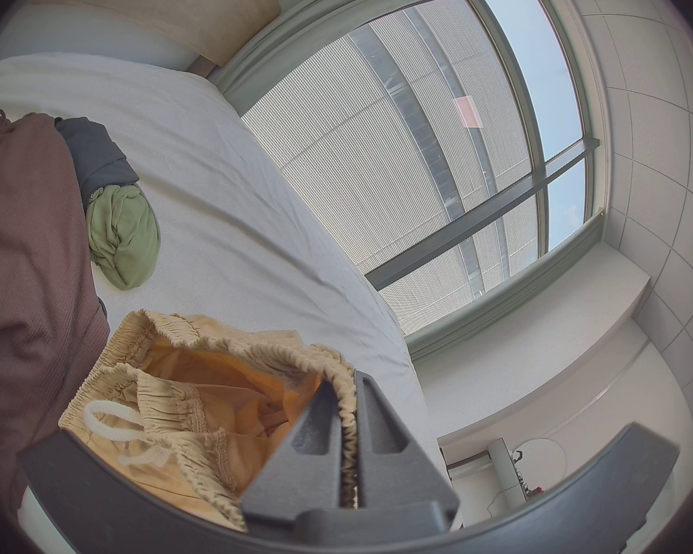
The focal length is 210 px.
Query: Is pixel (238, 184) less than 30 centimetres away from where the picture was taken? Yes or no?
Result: no
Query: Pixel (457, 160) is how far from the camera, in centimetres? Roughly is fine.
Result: 114 centimetres
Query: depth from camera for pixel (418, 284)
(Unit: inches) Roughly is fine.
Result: 62 inches
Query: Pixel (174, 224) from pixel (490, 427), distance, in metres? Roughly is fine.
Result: 2.41 metres
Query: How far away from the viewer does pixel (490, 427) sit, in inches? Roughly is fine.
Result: 55 inches
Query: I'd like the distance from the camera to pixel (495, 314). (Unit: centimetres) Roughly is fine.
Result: 173 centimetres
